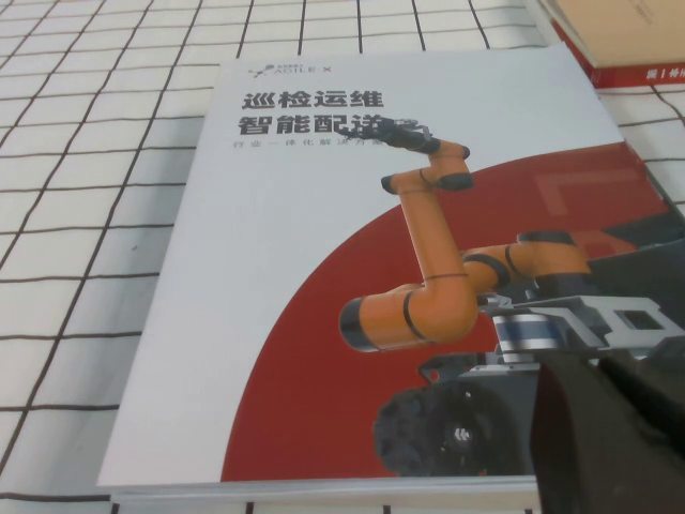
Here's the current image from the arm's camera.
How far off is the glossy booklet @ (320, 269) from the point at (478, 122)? Approximately 125 millimeters
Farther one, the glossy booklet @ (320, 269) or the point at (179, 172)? The point at (179, 172)
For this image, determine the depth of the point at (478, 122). Approximately 330 millimeters
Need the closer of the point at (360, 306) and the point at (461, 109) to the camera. The point at (360, 306)
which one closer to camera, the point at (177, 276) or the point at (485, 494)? The point at (485, 494)
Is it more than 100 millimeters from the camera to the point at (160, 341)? Yep
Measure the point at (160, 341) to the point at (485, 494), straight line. Approximately 130 millimeters
